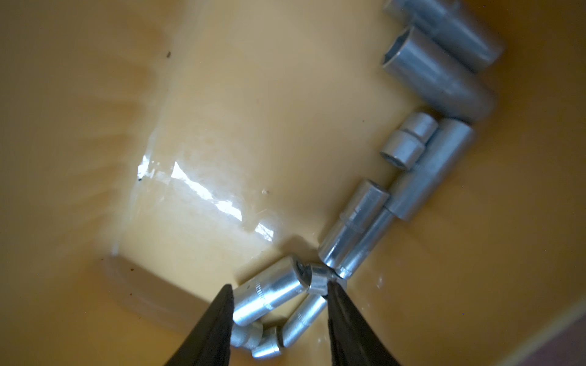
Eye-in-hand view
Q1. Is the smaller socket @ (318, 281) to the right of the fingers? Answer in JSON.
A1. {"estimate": true}

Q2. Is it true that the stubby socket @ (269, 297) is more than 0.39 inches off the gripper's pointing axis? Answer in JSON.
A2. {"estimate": true}

